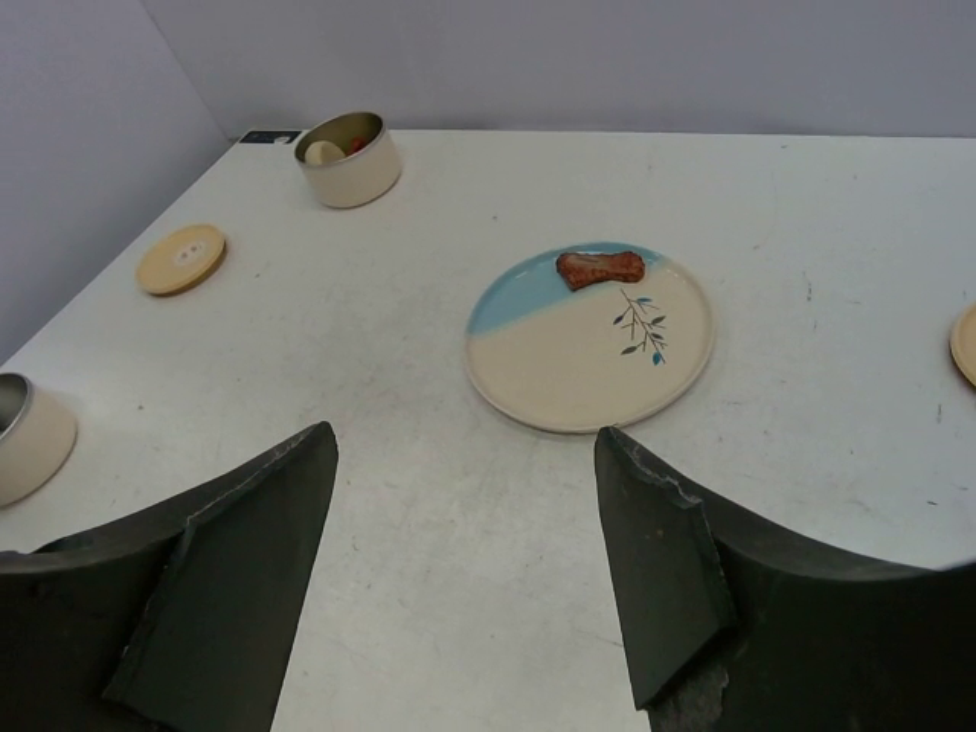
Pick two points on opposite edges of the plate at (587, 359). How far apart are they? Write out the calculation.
Real size ≈ 20.5 cm
Opposite edges: (467, 362), (711, 312)
Size in the image = sqrt((711 - 467)^2 + (362 - 312)^2) = 249 px
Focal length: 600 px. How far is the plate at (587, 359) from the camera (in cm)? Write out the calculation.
Distance = focal length * real size / size in the image = 600 * 20.5 / 249 = 49.4 cm
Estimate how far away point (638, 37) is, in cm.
61.2
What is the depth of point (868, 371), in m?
0.43
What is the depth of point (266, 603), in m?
0.11
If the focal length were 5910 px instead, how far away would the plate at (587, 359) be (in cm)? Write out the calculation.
Distance = focal length * real size / size in the image = 5910 * 20.5 / 249 = 486.6 cm
